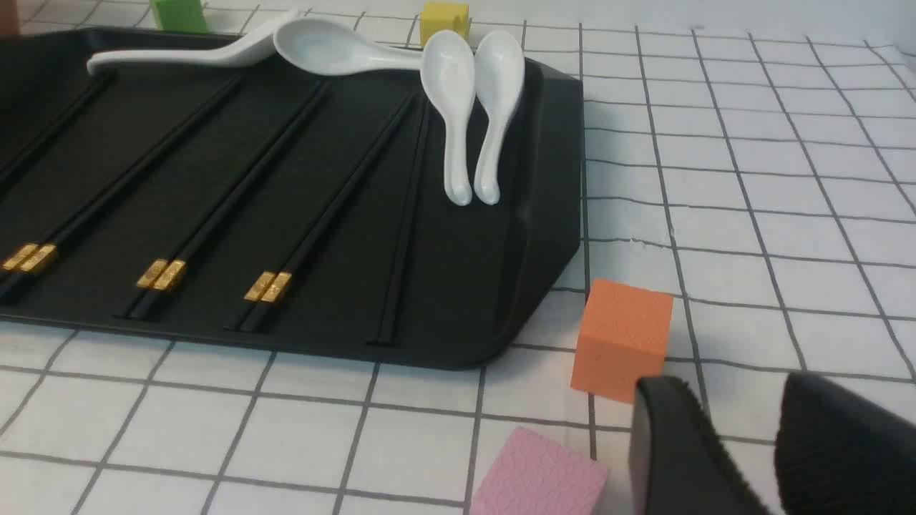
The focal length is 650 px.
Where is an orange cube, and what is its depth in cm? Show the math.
Pixel: (623, 336)
Edges: (609, 398), (635, 287)
Size in pixels = √((635 - 609)² + (398 - 287)²) = 114 px
Physical size ≈ 5.1 cm
Distance = focal length · physical size / size in pixels = 650 · 5.1 / 114 = 29.1 cm
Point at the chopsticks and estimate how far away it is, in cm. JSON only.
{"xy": [215, 221], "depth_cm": 38.0}
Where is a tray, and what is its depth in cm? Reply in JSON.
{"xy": [473, 272], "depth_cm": 34.9}
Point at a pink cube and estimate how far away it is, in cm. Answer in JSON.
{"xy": [537, 476], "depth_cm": 23.6}
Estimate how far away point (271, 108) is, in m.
0.481
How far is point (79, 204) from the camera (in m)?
0.392
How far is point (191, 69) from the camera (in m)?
0.529
